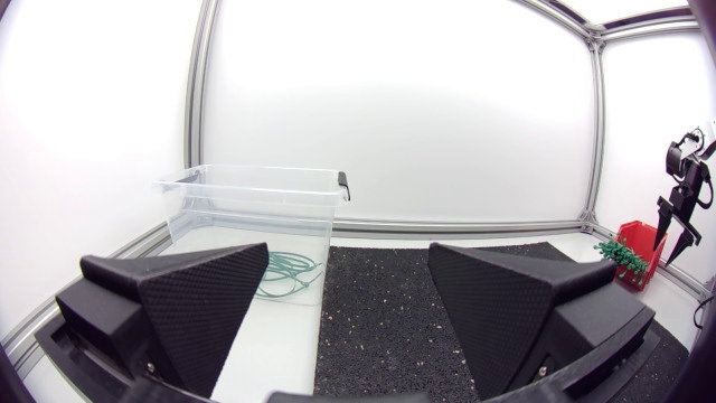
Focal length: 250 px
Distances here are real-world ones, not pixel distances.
How far is pixel (469, 139) to pixel (511, 161)? Answer in a sentence.
They're about 0.166 m apart.
Which is the closer of the two, pixel (178, 198) or pixel (511, 161)? Tell me briefly.
Pixel (178, 198), it seems.
Guess how far pixel (534, 174) is from the lens. Tell me briefly.
Maybe 0.638 m.
What's the camera's distance to pixel (470, 20)? Answer in a sentence.
The depth is 0.544 m.
How far from the camera would you say pixel (469, 139) is? Tell me briefly.
Somewhere near 0.614 m.
Give me the depth of pixel (160, 118). Answer in a sentence.
Pixel (160, 118) sits about 0.440 m away.
Find the real distance, not the image one, between pixel (534, 174) and pixel (160, 118). Tell me briefly.
About 1.027 m apart.
Given 0.9 m, is pixel (205, 104) nearer the camera than that? (Y/N)
Y
